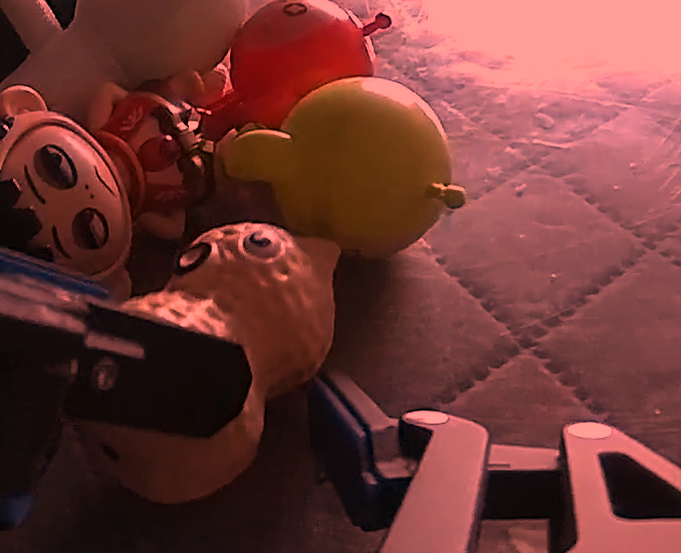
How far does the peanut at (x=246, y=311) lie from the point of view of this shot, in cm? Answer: 15.5 cm
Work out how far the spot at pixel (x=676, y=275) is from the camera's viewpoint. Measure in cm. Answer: 20.3 cm
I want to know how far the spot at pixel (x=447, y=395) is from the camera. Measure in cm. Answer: 18.3 cm
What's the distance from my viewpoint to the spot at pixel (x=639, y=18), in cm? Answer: 31.2 cm
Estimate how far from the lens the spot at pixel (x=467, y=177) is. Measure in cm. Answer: 24.0 cm
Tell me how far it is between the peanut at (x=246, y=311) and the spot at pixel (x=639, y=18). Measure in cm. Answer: 25.6 cm
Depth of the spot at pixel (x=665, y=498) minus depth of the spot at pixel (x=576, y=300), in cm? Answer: -11.8 cm
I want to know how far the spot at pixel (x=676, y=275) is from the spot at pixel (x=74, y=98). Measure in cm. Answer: 19.0 cm
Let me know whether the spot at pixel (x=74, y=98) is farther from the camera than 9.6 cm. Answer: Yes
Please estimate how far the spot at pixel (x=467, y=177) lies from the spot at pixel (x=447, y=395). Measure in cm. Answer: 8.5 cm
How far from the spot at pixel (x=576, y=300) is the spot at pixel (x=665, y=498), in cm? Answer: 12.3 cm
